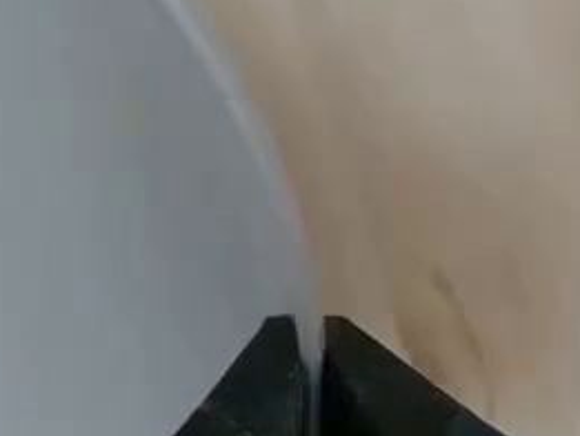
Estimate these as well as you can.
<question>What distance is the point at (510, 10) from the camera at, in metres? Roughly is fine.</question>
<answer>0.16</answer>
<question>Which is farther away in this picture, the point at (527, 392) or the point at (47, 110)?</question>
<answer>point at (527, 392)</answer>
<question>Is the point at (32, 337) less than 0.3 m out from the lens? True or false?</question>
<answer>true</answer>
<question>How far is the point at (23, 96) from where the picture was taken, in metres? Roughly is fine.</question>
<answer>0.13</answer>
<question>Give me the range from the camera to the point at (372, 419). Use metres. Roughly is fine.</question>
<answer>0.07</answer>
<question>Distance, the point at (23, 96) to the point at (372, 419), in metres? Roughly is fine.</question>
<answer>0.09</answer>
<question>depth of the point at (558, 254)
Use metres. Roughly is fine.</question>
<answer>0.16</answer>
